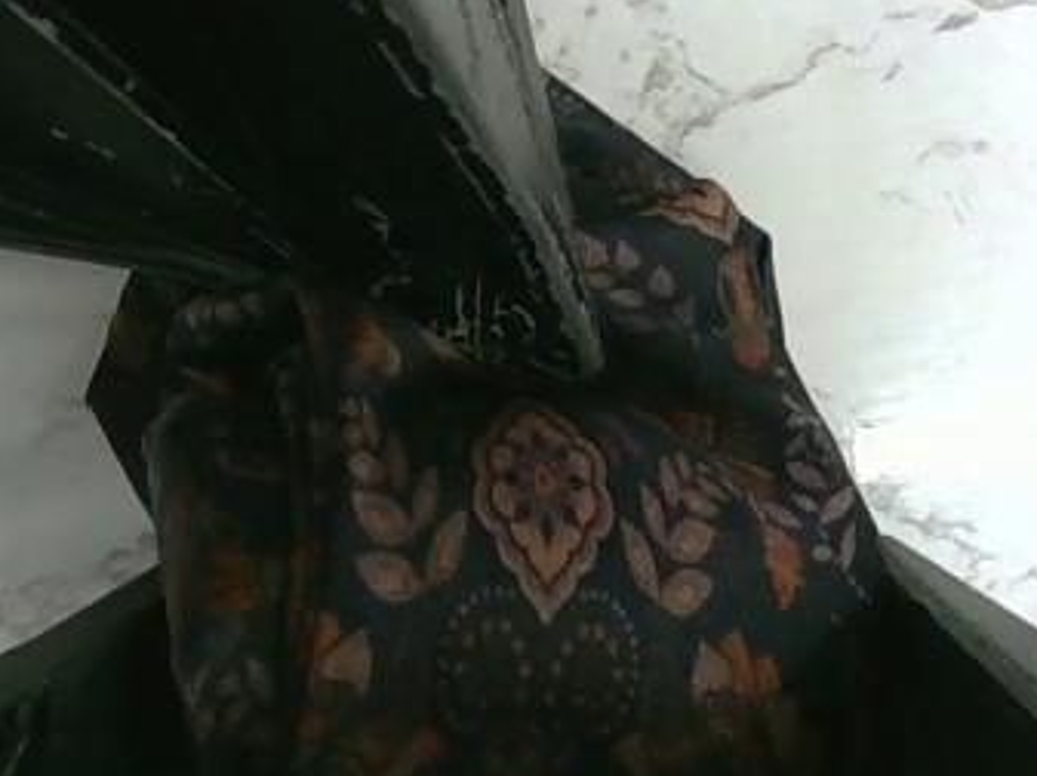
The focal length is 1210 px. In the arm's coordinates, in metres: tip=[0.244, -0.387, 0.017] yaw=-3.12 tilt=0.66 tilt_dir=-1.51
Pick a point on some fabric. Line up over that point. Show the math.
Fabric: pixel (530, 657)
Spot straight below the gripper: (540, 568)
Offset right in the image ≈ 0.001 m
Offset up in the image ≈ 0.008 m, after correcting for the viewing angle (in raw pixels, the point is below the landing spot)
Image right, in the arm's axes = (cos(yaw), sin(yaw)) = (cos(-3.12), sin(-3.12)) = (-1.000, -0.022)
Image up, in the arm's axes = (-sin(yaw), cos(yaw)) = (0.022, -1.000)
Move = offset right * image right + offset up * image up = 0.001 * (-1.000, -0.022) + 0.008 * (0.022, -1.000) = (-0.001, -0.008) m
Goal = tip + move = (0.244, -0.387) + (-0.001, -0.008) = (0.243, -0.395) m
Length of the move = sqrt((-0.001)^2 + (-0.008)^2) = 0.008 m
Lined up to begin with (within 0.02 m)? 0.008 < 0.02, so yes
